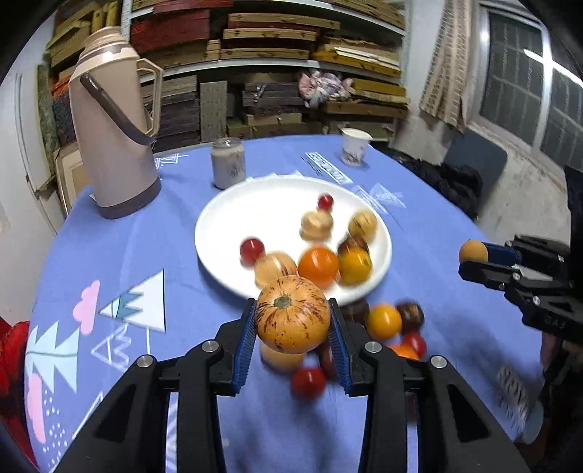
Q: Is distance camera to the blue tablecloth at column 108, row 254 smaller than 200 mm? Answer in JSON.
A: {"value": false}
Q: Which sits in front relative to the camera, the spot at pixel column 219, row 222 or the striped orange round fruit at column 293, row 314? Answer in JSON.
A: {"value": "striped orange round fruit at column 293, row 314"}
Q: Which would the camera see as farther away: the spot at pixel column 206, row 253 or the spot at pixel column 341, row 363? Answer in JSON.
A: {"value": "spot at pixel column 206, row 253"}
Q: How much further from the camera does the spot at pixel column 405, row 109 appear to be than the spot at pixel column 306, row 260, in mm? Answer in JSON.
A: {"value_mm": 1091}
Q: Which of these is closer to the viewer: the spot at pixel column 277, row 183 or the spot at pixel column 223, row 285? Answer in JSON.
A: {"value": "spot at pixel column 223, row 285"}
